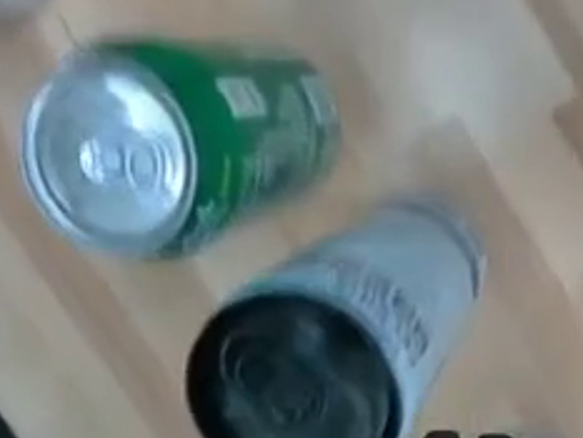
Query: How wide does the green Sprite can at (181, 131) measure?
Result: 5.9 cm.
